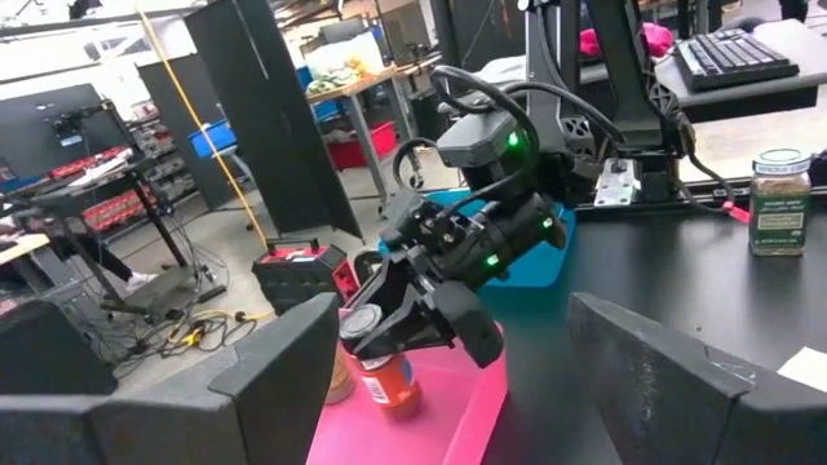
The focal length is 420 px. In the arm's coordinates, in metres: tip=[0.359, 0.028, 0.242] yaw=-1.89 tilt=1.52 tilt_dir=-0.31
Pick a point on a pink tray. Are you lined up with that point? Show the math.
Pink tray: pixel (434, 433)
Spot straight below the gripper: below the picture
Offset right in the picture ≈ -0.057 m
Offset up in the picture ≈ 0.181 m
Picture right, in the arm's axes = (cos(yaw), sin(yaw)) = (cos(-1.89), sin(-1.89)) = (-0.314, -0.949)
Picture up, in the arm's axes = (-sin(yaw), cos(yaw)) = (0.949, -0.314)
Move = offset right × picture right + offset up × picture up = -0.057 × (-0.314, -0.949) + 0.181 × (0.949, -0.314) = (0.190, -0.003) m
Goal = tip + move = (0.359, 0.028) + (0.190, -0.003) = (0.549, 0.025) m
Distance to move = √(0.190² + (-0.003)²) = 0.190 m
Lined up (within 0.02 m)? 0.190 ≥ 0.02, so no
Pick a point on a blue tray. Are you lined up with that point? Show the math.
Blue tray: pixel (535, 270)
Spot straight below the gripper: below the picture
Offset right in the picture ≈ 0.084 m
Offset up in the picture ≈ 0.356 m
Picture right, in the arm's axes = (cos(yaw), sin(yaw)) = (cos(-1.89), sin(-1.89)) = (-0.314, -0.949)
Picture up, in the arm's axes = (-sin(yaw), cos(yaw)) = (0.949, -0.314)
Move = offset right × picture right + offset up × picture up = 0.084 × (-0.314, -0.949) + 0.356 × (0.949, -0.314) = (0.311, -0.192) m
Goal = tip + move = (0.359, 0.028) + (0.311, -0.192) = (0.670, -0.164) m
Distance to move = √(0.311² + (-0.192)²) = 0.365 m
Lined up (within 0.02 m)? 0.365 ≥ 0.02, so no
